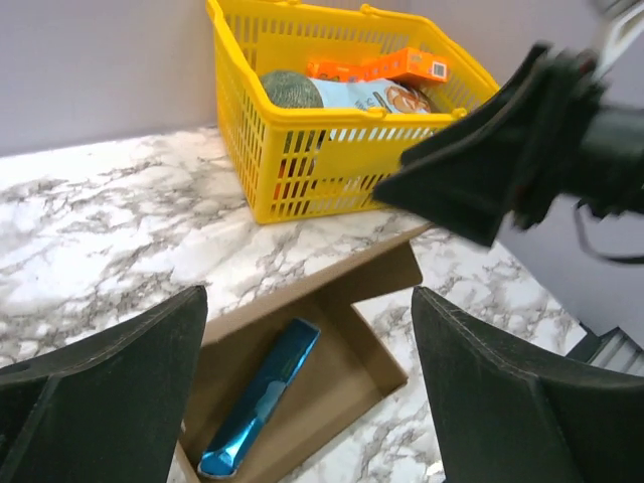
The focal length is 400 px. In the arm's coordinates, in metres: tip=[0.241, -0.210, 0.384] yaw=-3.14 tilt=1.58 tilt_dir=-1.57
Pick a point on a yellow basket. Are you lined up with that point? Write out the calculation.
Yellow basket: at (307, 163)
Going straight down, the gripper lands at: (228, 466)
Offset right in the image ≈ 0.044 m
Offset up in the image ≈ 0.359 m
Image right, in the arm's axes = (cos(yaw), sin(yaw)) = (cos(-3.14), sin(-3.14)) = (-1.000, -0.002)
Image up, in the arm's axes = (-sin(yaw), cos(yaw)) = (0.002, -1.000)
Move = offset right × image right + offset up × image up = 0.044 × (-1.000, -0.002) + 0.359 × (0.002, -1.000) = (-0.043, -0.359) m
Goal = tip + move = (0.241, -0.210) + (-0.043, -0.359) = (0.198, -0.569) m
Length of the move = √((-0.043)² + (-0.359)²) = 0.362 m
Lined up (within 0.02 m)? 0.362 ≥ 0.02, so no
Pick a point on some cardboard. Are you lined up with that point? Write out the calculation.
Cardboard: at (349, 372)
Going straight down, the gripper lands at: (228, 466)
Offset right in the image ≈ 0.148 m
Offset up in the image ≈ 0.133 m
Image right, in the arm's axes = (cos(yaw), sin(yaw)) = (cos(-3.14), sin(-3.14)) = (-1.000, -0.002)
Image up, in the arm's axes = (-sin(yaw), cos(yaw)) = (0.002, -1.000)
Move = offset right × image right + offset up × image up = 0.148 × (-1.000, -0.002) + 0.133 × (0.002, -1.000) = (-0.148, -0.133) m
Goal = tip + move = (0.241, -0.210) + (-0.148, -0.133) = (0.093, -0.343) m
Length of the move = √((-0.148)² + (-0.133)²) = 0.199 m
Lined up (within 0.02 m)? 0.199 ≥ 0.02, so no
